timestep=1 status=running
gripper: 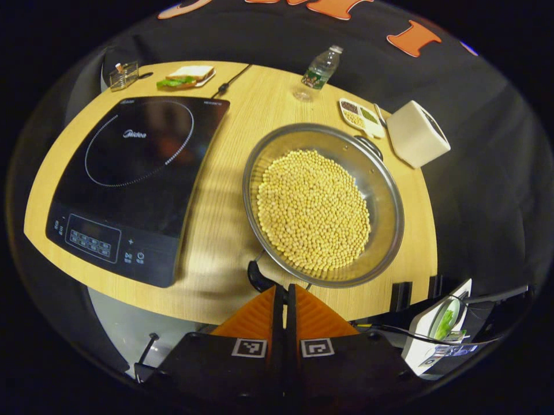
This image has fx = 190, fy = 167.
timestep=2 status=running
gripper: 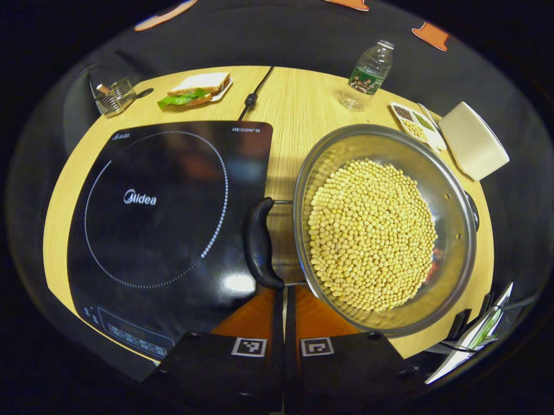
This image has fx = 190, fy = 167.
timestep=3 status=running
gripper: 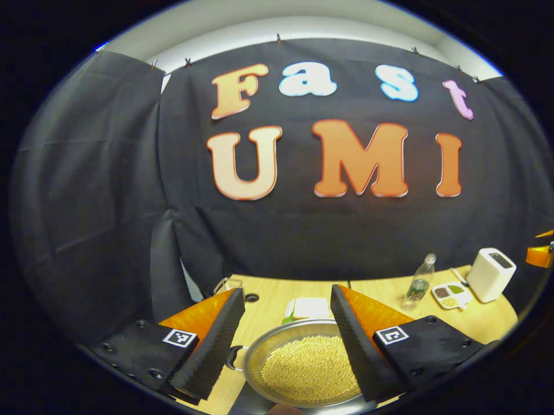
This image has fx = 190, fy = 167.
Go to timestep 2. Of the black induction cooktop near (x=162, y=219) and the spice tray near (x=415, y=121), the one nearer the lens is the black induction cooktop.
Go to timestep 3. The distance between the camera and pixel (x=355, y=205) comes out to 544 mm.
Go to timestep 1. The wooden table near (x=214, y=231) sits 225 mm from the camera.
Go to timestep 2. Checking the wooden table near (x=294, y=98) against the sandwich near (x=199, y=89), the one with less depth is the sandwich.
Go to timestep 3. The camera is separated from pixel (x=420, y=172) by 411 mm.
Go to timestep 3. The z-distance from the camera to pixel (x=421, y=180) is 417 mm.
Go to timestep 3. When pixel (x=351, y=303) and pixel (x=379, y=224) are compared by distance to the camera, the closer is pixel (x=351, y=303).
